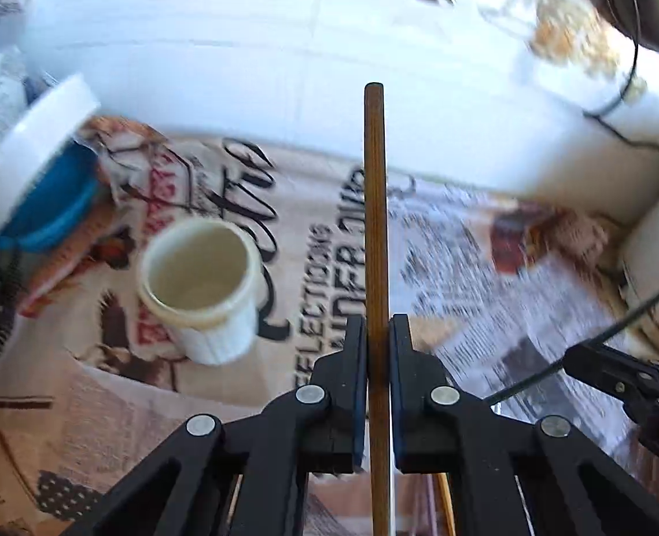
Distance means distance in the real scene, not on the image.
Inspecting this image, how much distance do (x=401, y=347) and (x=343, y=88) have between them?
317mm

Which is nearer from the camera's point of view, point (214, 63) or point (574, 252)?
point (214, 63)

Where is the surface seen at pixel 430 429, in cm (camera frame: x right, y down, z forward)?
(2.2, 3.7, 7.2)

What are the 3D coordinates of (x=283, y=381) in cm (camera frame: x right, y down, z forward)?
(-4.1, 9.8, 29.4)

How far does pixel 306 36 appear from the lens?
0.960ft

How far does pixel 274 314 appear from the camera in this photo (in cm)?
33.1

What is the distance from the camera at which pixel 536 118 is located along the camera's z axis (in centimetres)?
33.7

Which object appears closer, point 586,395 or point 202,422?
point 202,422

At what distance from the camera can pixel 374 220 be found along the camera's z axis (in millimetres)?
115

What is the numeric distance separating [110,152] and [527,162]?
0.50 metres

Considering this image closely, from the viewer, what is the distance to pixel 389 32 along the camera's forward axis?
0.28 m

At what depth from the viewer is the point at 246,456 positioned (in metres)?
0.07

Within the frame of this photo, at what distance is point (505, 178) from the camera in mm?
411

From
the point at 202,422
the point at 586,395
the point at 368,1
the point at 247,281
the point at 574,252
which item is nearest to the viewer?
the point at 202,422

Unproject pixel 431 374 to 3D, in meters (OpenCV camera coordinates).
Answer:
(0.026, 0.028, 0.088)

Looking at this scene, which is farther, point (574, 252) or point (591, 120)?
point (574, 252)

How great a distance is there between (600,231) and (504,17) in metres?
0.33

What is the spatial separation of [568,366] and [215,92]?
40.0 centimetres

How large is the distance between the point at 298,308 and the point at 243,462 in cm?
26.6

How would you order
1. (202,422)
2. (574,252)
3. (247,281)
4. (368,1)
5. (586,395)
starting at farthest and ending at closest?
(574,252)
(586,395)
(368,1)
(247,281)
(202,422)

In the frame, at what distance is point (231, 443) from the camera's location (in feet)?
0.24

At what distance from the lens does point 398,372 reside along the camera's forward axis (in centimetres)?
9.0

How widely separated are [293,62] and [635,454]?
594mm
